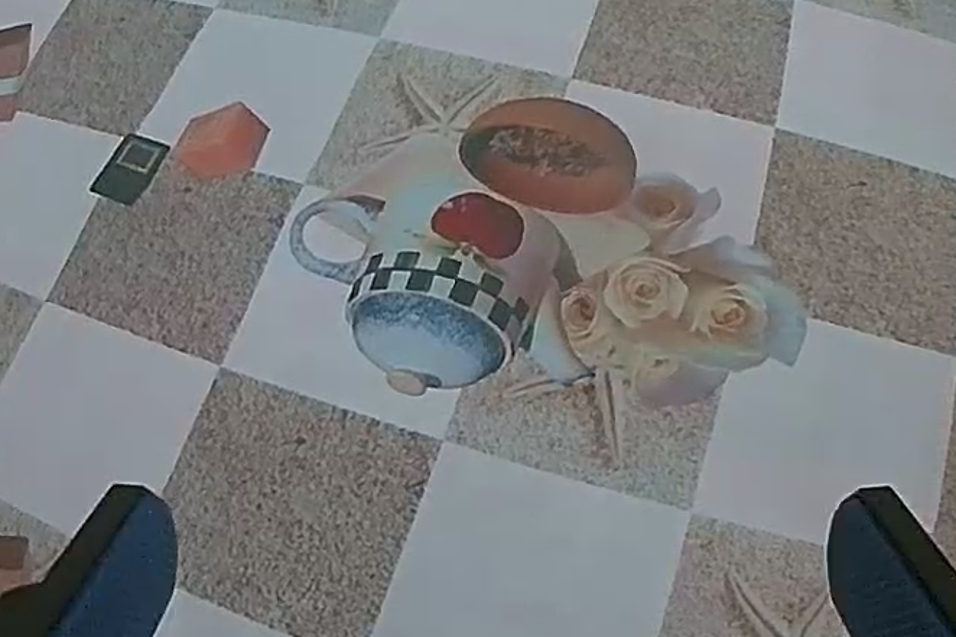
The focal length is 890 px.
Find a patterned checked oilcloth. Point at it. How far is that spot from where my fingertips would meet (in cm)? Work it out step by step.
Where the fingertips would meet: at (495, 487), depth ≈ 13.1 cm
Patterned checked oilcloth: at (446, 275), depth ≈ 24.8 cm
Ahead = object depth - fingertip depth = 24.8 - 13.1 = 11.7 cm
Right of the fingertips ≈ -1.4 cm
Down from the fingertips ≈ -2.9 cm
Total distance = √(ahead² + right² + down²) = √(11.7² + (-1.4)² + (-2.9)²) = 12.1 cm
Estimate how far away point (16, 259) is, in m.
0.258
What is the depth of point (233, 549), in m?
0.214
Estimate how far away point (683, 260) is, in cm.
24.8
